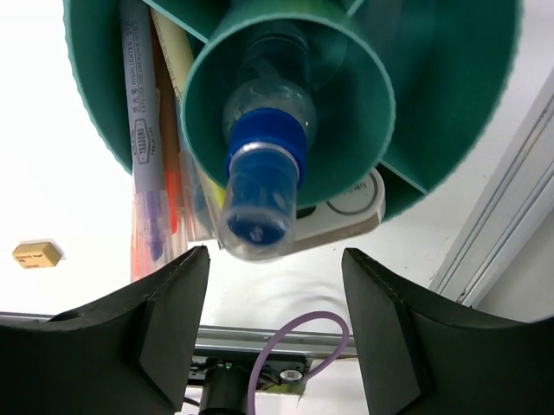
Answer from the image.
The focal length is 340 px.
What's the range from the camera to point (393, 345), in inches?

About 3.3 in.

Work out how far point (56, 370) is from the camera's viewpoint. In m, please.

About 0.053 m from the camera.

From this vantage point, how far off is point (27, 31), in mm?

It's 194 mm away.

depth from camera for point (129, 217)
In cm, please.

Close to 28.6 cm.

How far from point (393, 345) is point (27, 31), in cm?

They're about 24.4 cm apart.

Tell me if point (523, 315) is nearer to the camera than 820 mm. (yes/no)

Yes

